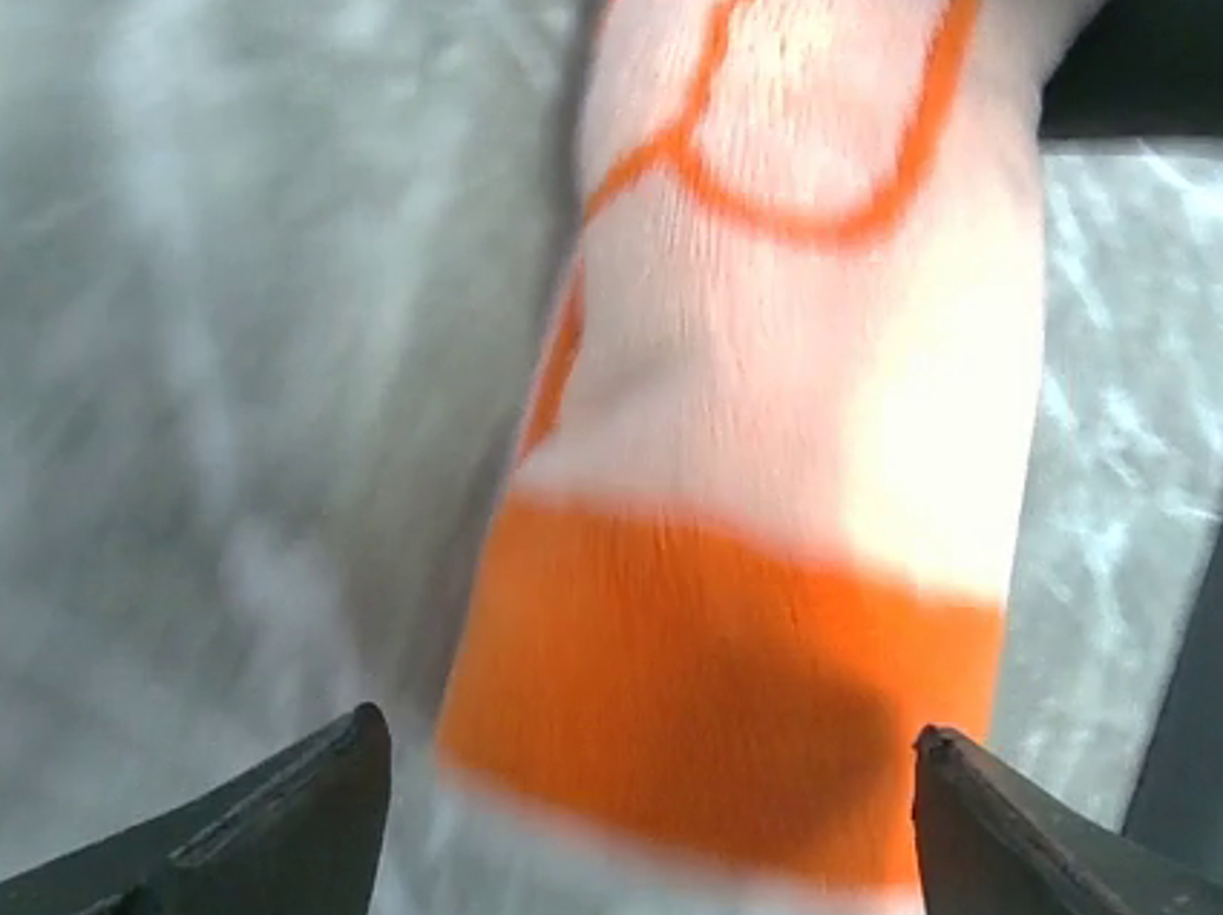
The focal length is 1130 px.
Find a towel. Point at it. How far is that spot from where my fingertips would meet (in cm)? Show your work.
Where the fingertips would meet: at (650, 748), depth ≈ 14.9 cm
Towel: at (746, 556), depth ≈ 14.9 cm
Ahead = object depth - fingertip depth = 14.9 - 14.9 = 0.0 cm
Right of the fingertips ≈ 1.3 cm
Down from the fingertips ≈ -2.5 cm
Straight-line distance = √(ahead² + right² + down²) = √(0.0² + 1.3² + (-2.5)²) = 2.8 cm
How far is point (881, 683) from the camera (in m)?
0.154
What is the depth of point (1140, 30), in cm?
17.2
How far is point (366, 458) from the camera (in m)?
0.189
